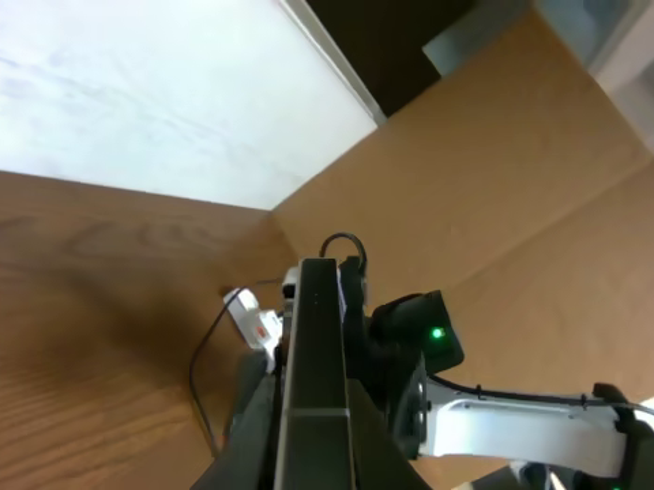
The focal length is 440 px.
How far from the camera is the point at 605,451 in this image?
38.7 cm

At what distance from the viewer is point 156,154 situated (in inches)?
25.67

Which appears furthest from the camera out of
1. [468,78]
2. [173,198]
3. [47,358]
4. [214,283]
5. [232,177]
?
[468,78]

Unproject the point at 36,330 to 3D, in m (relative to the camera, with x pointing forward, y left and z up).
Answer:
(0.421, 0.280, -0.082)

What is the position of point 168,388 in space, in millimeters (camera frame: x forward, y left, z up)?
(520, 188, -170)

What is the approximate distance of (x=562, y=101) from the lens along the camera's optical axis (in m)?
0.929

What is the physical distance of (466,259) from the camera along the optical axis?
1.005 metres

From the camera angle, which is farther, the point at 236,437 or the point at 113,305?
the point at 113,305

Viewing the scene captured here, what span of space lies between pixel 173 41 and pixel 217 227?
17.37 inches

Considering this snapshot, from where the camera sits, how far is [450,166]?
1018mm

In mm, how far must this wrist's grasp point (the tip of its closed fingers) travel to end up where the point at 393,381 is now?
217

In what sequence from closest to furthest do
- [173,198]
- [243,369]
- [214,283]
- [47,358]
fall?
[243,369] < [47,358] < [214,283] < [173,198]

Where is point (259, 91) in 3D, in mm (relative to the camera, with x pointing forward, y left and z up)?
(663, 101, 230)

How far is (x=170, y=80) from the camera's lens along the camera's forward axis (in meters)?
0.532

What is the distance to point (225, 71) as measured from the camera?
57.6 cm

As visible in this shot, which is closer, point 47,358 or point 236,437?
point 236,437

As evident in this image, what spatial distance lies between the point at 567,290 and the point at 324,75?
26.34 inches

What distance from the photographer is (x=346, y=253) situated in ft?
3.600

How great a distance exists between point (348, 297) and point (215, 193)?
62.9 cm

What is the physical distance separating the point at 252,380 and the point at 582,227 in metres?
0.852

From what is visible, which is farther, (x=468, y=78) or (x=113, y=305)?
(x=468, y=78)

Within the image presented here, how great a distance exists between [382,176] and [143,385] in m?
0.753

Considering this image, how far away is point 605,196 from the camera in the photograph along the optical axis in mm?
908

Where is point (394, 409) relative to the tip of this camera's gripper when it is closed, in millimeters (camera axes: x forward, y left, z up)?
(190, -45, -72)

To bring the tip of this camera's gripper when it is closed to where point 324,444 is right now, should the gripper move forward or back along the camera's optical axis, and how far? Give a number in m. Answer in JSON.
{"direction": "back", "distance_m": 0.030}

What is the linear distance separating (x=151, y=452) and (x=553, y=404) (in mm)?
401

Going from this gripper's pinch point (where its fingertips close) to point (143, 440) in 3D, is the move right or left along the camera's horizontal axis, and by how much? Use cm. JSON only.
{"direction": "left", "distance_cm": 18.7}
